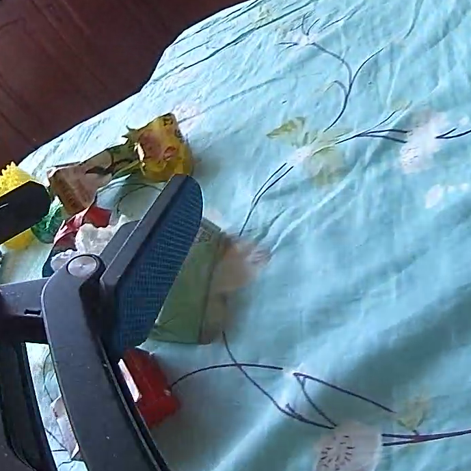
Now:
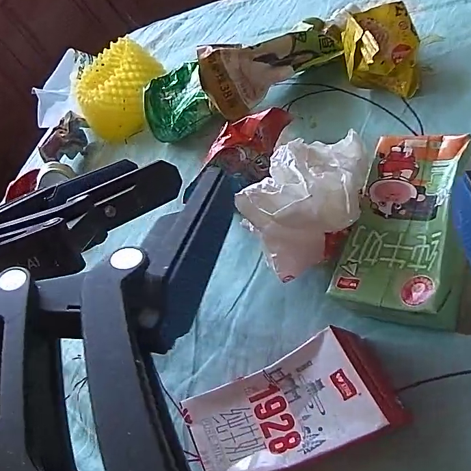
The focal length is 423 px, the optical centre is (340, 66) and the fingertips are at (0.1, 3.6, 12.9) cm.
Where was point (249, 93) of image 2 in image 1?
[86, 198]
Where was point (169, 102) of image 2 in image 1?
[45, 212]
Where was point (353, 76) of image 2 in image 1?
[146, 175]
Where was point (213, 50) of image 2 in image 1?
[56, 169]
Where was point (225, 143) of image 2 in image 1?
[62, 235]
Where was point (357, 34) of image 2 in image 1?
[137, 145]
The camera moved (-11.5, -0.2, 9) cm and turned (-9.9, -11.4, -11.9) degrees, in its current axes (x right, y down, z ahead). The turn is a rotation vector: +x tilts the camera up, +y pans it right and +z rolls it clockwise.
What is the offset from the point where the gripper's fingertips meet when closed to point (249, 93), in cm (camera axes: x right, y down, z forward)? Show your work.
In image 1: (86, 198)
Lens distortion: too large to triangulate
Depth ≈ 28.4 cm
Right of the camera = (x - centre x) × depth / focal length = (249 - 340) × 28.4 / 423 = -6.1 cm
Down from the camera = (y - centre y) × depth / focal length = (93 - 66) × 28.4 / 423 = 1.8 cm
Offset = (right, down, depth) - fingertips = (-6.1, 1.8, 28.4) - (0.1, 3.6, 12.9) = (-6.2, -1.8, 15.5) cm
If I closed now, would that point be between the fingertips? no
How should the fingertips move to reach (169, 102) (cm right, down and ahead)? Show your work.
In image 1: (45, 212)
Lens distortion: too large to triangulate
Depth ≈ 33.6 cm
Right of the camera ≈ -14.4 cm
Down from the camera ≈ 3.0 cm
Offset = (right, down, depth) - fingertips = (-14.4, 3.0, 33.6) - (0.1, 3.6, 12.9) = (-14.5, -0.6, 20.7) cm
If I closed now, would that point be between the fingertips? no
